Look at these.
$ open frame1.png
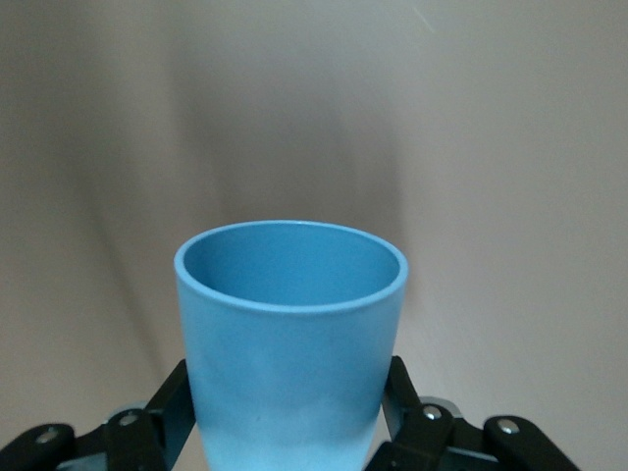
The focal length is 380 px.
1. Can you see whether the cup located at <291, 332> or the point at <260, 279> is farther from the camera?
The point at <260, 279>
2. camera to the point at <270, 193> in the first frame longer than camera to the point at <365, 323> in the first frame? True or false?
True
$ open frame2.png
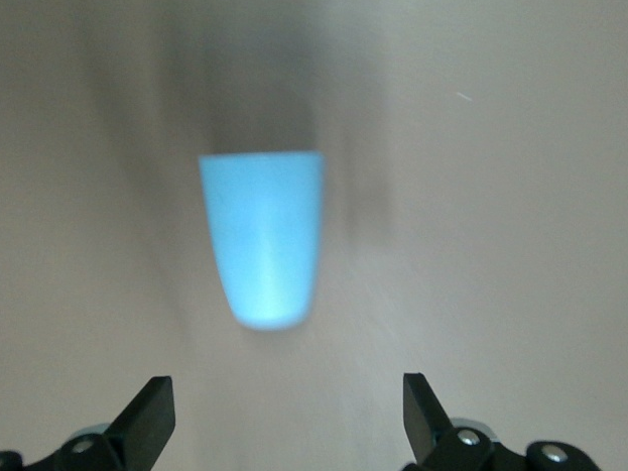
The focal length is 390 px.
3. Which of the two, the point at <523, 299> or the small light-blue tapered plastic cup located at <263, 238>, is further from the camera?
The point at <523, 299>
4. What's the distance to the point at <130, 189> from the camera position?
292 millimetres
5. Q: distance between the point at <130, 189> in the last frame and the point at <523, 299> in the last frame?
302 millimetres
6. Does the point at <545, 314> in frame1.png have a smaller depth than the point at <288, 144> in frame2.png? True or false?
True
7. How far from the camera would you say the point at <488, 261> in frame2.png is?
281 millimetres
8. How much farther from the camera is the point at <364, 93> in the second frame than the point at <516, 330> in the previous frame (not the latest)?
66 millimetres
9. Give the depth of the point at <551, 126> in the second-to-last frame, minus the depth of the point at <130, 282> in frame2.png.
-98 millimetres
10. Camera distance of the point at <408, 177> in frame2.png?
278 millimetres
